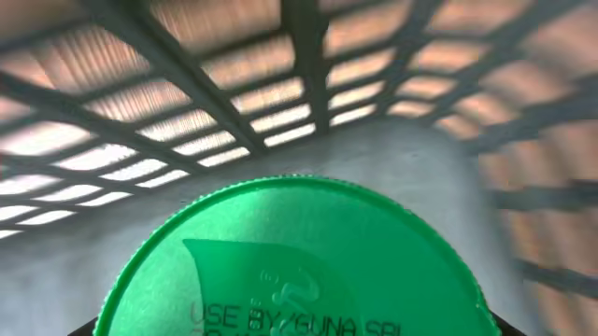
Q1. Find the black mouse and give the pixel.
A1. not found

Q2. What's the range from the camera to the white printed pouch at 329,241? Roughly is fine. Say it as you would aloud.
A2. white printed pouch not found

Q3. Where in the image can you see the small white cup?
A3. not in frame

Q4. Is the spot at pixel 78,211 in front of the green lid at 299,271, as seen from the camera?
A4. no

